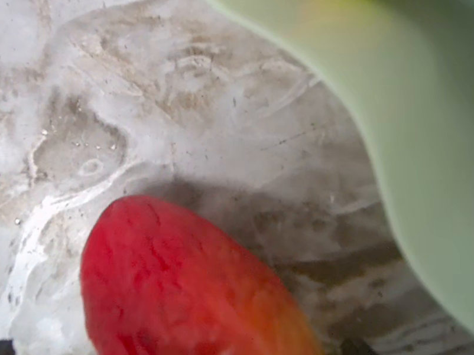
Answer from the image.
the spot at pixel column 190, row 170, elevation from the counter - 0.0 cm
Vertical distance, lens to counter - 12.4 cm
